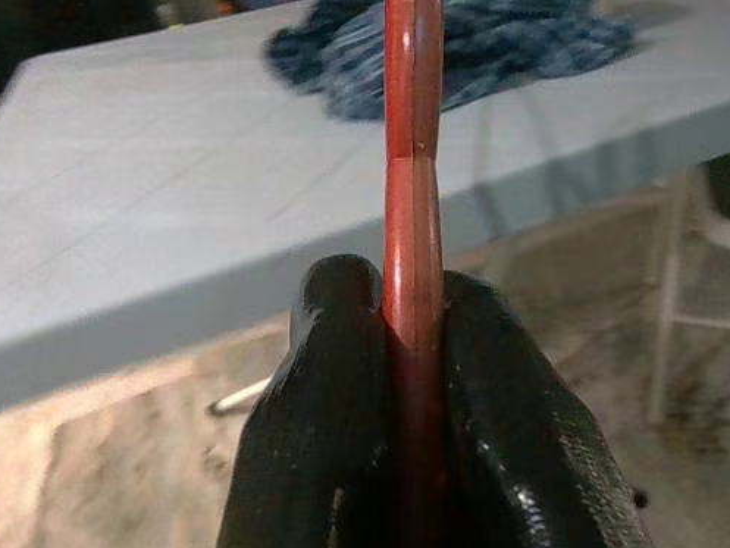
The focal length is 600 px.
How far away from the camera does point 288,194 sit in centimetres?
37.9

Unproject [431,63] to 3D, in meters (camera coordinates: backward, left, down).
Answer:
(-0.090, -0.010, -0.032)

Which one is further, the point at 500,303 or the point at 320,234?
the point at 320,234

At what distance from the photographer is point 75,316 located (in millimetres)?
296

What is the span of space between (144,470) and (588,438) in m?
1.190

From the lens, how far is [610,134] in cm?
36.5

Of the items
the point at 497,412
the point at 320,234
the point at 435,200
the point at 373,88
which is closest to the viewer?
the point at 497,412

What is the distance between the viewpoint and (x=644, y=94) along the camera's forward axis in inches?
16.27

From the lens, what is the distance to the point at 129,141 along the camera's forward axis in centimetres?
52.1

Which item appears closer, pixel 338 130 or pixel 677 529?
pixel 338 130

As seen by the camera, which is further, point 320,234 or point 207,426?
point 207,426

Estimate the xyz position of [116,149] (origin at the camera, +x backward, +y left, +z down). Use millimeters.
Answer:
(-508, 215, -108)

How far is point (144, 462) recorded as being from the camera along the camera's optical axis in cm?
113.2

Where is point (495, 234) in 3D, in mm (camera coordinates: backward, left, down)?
(-343, -75, -23)

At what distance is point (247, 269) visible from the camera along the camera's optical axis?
0.316 meters

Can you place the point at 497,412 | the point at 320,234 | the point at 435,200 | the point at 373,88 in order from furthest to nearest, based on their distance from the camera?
1. the point at 373,88
2. the point at 320,234
3. the point at 435,200
4. the point at 497,412

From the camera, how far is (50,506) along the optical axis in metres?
1.077

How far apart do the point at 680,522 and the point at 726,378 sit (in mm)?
359

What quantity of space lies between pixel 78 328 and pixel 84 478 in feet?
3.216

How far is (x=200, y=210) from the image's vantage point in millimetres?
382

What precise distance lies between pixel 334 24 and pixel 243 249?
262 millimetres

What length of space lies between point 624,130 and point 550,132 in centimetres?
4.5

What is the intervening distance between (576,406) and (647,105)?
394 mm
